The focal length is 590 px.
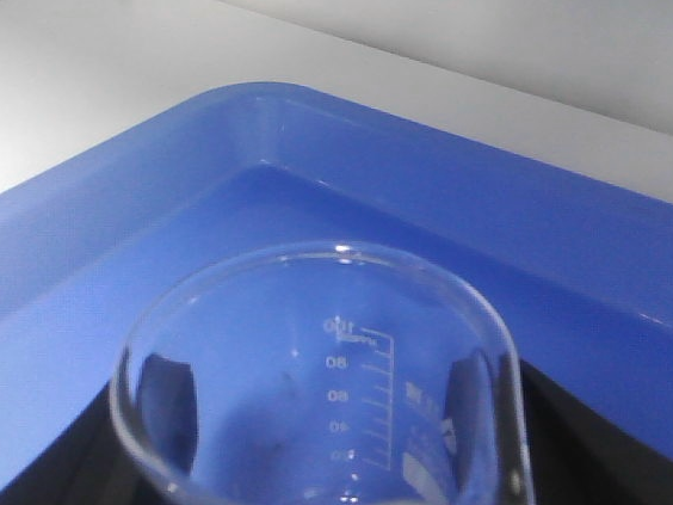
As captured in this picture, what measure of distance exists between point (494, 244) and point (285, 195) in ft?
0.287

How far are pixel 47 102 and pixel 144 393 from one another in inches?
11.27

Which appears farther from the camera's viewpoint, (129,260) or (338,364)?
(129,260)

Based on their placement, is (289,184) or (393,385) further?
(289,184)

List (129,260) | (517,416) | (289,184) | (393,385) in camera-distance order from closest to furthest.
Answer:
(517,416), (393,385), (129,260), (289,184)

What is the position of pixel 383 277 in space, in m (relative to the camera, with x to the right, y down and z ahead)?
(0.009, 0.005, 0.113)

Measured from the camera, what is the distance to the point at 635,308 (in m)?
0.201

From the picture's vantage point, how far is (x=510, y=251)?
218 mm

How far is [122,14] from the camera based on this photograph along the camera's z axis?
0.426 meters

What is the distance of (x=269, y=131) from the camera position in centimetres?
25.2

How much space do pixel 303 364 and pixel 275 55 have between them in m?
0.296

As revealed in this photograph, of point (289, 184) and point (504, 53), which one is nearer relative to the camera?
point (289, 184)

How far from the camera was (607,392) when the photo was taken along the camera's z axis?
0.603 feet

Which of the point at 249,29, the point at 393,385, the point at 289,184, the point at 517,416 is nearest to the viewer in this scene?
the point at 517,416

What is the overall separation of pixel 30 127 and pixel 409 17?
22.2 cm

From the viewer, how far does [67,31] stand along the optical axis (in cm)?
40.0

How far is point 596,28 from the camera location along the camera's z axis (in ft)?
0.969

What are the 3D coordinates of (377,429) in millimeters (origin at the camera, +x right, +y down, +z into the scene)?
(8, 35, 119)

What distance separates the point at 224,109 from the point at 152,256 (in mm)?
66

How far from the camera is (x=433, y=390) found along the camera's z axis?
109 mm

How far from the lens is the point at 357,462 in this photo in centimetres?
12.3

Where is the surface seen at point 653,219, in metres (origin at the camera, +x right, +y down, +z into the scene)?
(0.102, -0.011, 0.194)

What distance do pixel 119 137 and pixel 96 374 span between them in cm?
8.7
